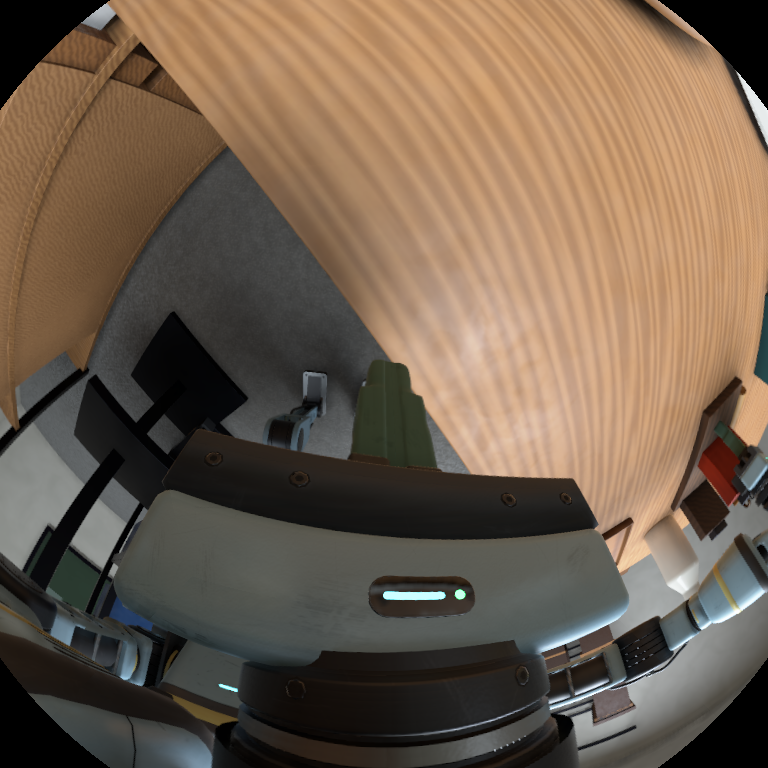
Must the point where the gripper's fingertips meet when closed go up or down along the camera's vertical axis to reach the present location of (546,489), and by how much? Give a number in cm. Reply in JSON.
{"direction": "down", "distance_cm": 3.3}

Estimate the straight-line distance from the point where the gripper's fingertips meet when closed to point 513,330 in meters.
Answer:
0.107

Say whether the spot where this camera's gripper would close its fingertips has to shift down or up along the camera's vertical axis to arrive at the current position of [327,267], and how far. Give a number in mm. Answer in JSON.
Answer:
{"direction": "up", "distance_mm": 71}

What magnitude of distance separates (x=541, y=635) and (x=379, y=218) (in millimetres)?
194

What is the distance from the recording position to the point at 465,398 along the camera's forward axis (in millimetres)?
220

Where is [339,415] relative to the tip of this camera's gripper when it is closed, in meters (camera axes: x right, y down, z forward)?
(-0.186, 0.135, 1.015)

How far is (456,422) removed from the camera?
0.232 metres

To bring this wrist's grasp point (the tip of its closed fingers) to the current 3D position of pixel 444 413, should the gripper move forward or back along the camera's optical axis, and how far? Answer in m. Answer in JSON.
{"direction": "forward", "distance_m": 0.075}

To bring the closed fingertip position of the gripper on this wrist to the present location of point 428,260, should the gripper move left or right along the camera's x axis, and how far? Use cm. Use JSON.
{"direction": "right", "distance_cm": 2.7}

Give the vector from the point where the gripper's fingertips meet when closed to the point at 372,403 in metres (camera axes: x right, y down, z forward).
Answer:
(-0.006, 0.011, -0.043)

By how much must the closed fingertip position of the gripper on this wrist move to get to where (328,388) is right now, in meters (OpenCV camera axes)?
(-0.219, 0.021, 0.949)

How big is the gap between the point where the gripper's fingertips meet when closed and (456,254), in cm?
9.2

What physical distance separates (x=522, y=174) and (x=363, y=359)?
922 mm

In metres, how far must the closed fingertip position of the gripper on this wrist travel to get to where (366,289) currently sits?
0.064

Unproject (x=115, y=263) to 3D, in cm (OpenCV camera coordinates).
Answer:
(-101.9, -45.7, 66.3)

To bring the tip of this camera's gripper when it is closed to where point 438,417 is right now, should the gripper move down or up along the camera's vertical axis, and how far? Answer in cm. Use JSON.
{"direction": "down", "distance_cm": 3.1}

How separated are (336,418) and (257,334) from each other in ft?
1.544

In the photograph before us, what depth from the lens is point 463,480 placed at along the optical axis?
6.6 centimetres

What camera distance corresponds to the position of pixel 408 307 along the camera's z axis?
18.4 cm

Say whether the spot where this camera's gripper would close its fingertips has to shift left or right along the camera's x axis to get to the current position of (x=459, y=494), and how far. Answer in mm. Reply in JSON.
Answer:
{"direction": "right", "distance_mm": 17}
